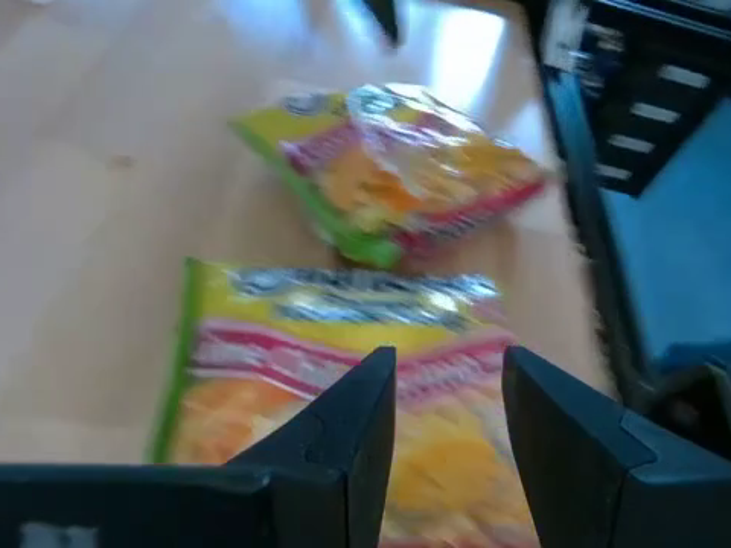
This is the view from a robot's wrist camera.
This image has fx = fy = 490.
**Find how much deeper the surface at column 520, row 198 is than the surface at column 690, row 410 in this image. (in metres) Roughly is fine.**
0.08 m.

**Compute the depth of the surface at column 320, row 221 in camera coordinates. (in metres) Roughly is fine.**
0.21 m.

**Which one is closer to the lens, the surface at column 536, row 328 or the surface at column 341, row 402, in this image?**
The surface at column 341, row 402.

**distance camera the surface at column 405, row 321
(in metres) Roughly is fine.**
0.18 m.

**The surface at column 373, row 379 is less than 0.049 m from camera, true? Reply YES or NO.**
NO.

